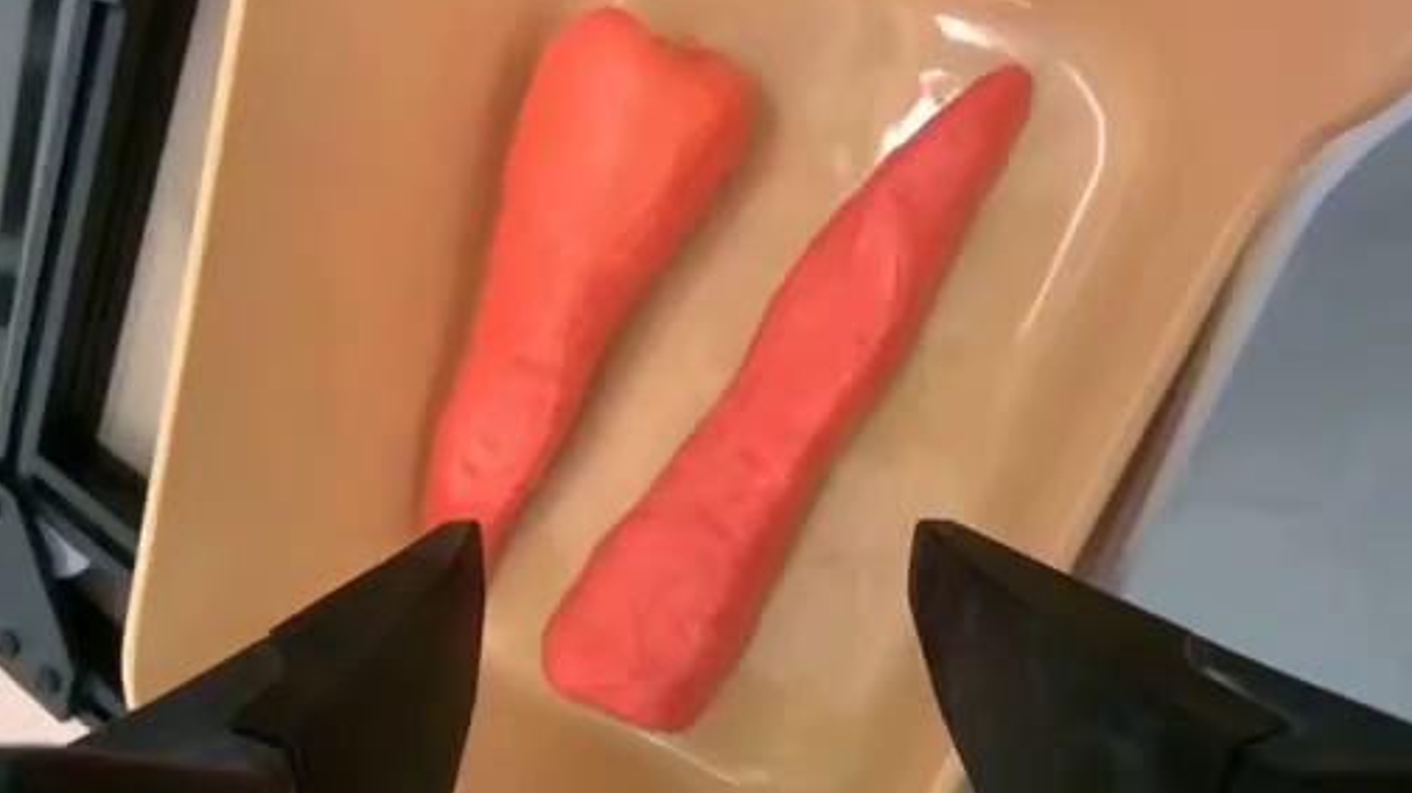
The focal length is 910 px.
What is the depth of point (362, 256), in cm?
17.2
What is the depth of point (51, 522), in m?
0.274
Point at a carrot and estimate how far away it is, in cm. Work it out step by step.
Position in the image: (651, 626)
Edges: (599, 708), (1013, 68)
Size in pixels = √((1013 - 599)² + (708 - 68)²) = 762 px
Physical size ≈ 14.1 cm
Distance from the camera = focal length × physical size / size in pixels = 910 × 14.1 / 762 = 16.8 cm
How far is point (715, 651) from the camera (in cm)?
17.6
